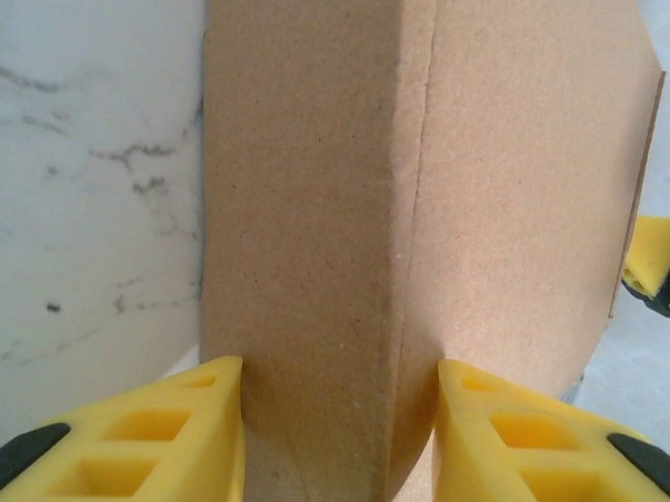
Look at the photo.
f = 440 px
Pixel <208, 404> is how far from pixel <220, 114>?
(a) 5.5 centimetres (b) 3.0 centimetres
(a) 5.5 centimetres
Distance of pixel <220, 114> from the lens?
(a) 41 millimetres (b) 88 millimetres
(b) 88 millimetres
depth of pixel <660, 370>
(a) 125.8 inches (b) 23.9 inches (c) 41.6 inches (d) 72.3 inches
(b) 23.9 inches
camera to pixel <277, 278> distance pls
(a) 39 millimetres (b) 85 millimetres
(b) 85 millimetres
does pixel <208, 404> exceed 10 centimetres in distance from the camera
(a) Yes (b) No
(b) No
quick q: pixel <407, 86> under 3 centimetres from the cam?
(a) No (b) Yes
(a) No
